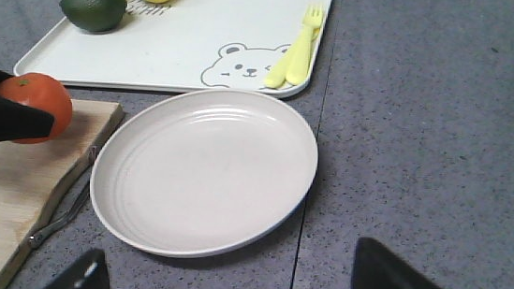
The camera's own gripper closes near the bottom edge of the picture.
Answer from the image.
[request] How far forward is the yellow plastic fork, measured from the fingertips along where the gripper points?
[reply] about 16.7 in
[request] How big is the sideways gap from the hand to the yellow plastic fork, and which way?
[reply] right by 2.9 in
